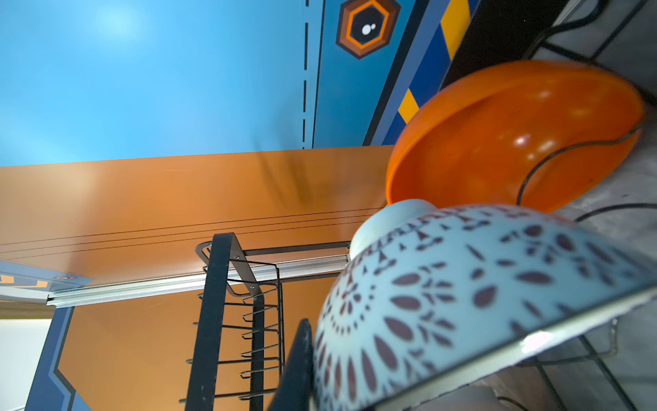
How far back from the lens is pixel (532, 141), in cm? 13.0 centimeters.
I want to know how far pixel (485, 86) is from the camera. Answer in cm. 9.6 centimeters.
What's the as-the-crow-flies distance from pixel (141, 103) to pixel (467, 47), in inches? 9.9 inches.
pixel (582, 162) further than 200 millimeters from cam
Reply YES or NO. NO.
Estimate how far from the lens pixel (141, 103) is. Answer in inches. 8.0 inches.
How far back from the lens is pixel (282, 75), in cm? 19.8 centimeters.
